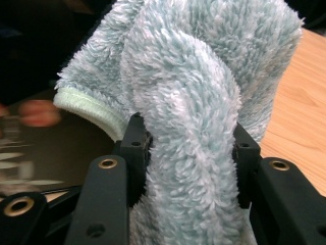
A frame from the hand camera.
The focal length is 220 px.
As seen in the photo, which lies farther from the camera: the cloth at (186,101) or the tray at (13,148)?
A) the tray
B) the cloth
A
distance camera the spot at pixel (173,64)
A) 16.0 cm
B) 8.2 cm
B
Distance from the cloth at (186,101) to the spot at pixel (150,86), in cm?
1.6 cm.
Find the real distance, not the image one, between the spot at pixel (173,64) and the tray at (13,148).
A) 11.1 cm
B) 43.5 cm
C) 22.0 cm
A
